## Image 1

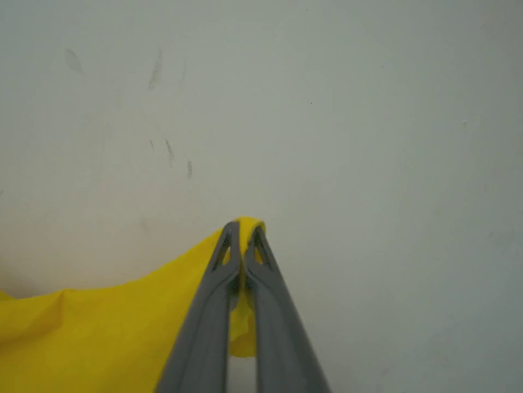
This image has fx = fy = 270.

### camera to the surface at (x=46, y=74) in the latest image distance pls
21.1 centimetres

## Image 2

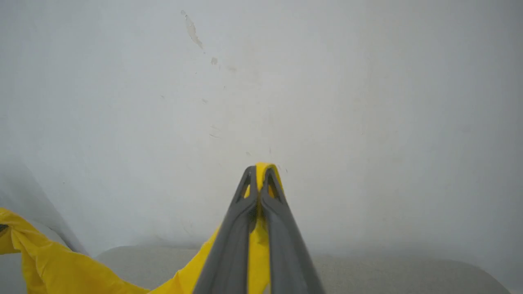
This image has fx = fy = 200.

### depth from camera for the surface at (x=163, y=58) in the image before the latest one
21.7 centimetres

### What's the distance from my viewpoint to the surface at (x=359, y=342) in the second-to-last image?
25.9 centimetres

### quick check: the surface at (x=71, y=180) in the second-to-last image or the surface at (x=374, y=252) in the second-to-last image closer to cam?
the surface at (x=71, y=180) in the second-to-last image

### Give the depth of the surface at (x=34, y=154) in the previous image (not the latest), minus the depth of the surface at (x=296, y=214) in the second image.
-37.9 centimetres

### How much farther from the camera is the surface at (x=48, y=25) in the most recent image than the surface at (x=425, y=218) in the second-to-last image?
29.4 centimetres

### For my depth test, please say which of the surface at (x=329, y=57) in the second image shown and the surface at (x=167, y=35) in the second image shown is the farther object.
the surface at (x=167, y=35) in the second image shown

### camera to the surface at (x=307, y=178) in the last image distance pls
53.8 centimetres

